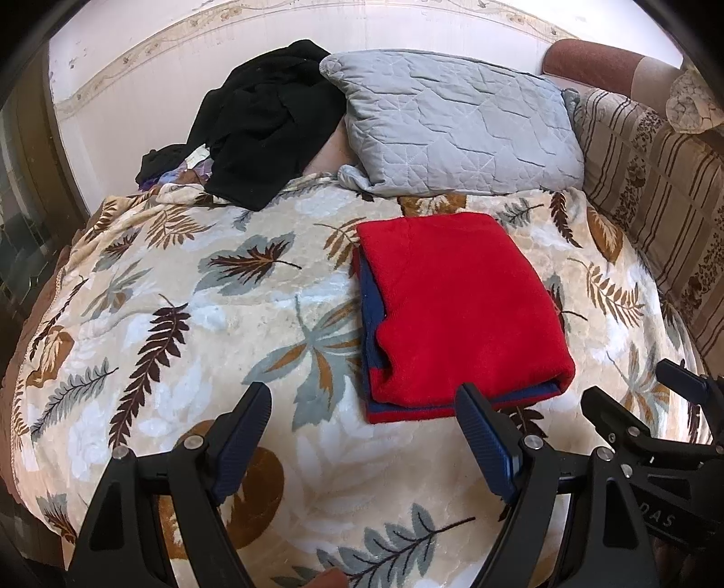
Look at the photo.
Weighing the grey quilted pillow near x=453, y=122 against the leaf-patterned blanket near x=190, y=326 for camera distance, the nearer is the leaf-patterned blanket.
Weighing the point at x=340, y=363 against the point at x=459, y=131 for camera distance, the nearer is the point at x=340, y=363.
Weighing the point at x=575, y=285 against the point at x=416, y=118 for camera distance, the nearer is the point at x=575, y=285.
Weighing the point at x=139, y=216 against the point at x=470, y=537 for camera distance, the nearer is the point at x=470, y=537.
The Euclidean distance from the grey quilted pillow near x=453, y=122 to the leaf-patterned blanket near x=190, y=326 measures 54 centimetres.
